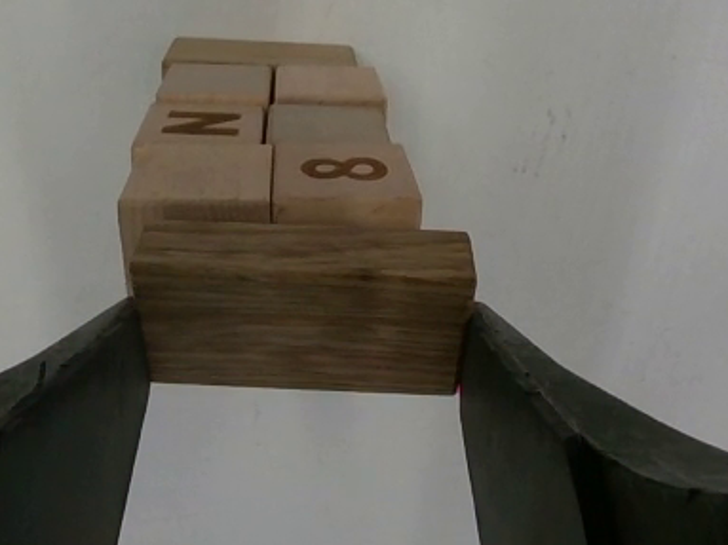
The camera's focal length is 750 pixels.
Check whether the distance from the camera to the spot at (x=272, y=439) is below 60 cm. yes
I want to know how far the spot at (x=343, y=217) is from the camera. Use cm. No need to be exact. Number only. 15
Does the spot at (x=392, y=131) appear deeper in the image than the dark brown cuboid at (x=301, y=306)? yes
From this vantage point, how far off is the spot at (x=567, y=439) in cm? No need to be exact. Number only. 8
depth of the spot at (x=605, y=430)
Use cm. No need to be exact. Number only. 8
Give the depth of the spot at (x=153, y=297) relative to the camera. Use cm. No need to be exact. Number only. 13
